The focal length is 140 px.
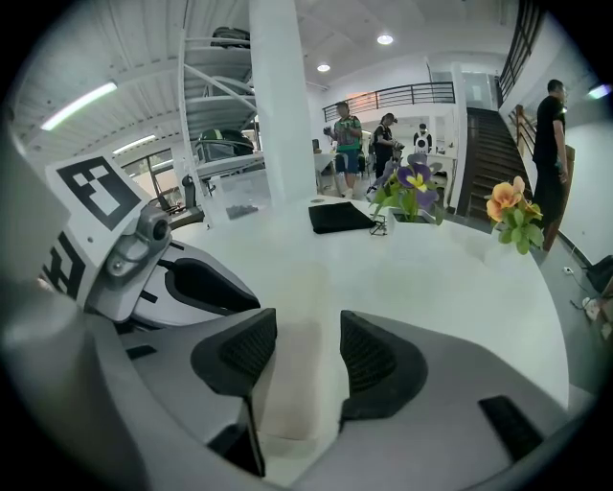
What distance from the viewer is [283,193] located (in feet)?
2.83

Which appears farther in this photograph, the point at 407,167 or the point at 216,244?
the point at 216,244

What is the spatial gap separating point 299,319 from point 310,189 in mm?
901

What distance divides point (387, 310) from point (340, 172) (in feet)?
6.60

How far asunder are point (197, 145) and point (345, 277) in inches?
47.68

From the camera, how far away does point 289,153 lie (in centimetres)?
77.8

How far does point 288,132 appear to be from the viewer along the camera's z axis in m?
0.72

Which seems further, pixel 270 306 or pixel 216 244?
pixel 216 244

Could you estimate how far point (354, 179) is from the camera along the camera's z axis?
1962 millimetres

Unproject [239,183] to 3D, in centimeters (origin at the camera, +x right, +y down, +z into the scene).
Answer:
(-48.3, -40.6, 92.6)

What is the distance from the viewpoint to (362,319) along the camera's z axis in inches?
2.99

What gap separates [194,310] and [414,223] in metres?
0.26

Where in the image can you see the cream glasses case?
[286, 373]

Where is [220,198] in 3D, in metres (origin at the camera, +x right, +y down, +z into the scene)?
(-0.614, -0.303, 0.902)

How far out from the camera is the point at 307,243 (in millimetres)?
296

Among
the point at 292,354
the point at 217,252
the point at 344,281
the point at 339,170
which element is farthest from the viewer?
the point at 339,170

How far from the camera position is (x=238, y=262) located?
0.27 meters

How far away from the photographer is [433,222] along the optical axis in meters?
0.17
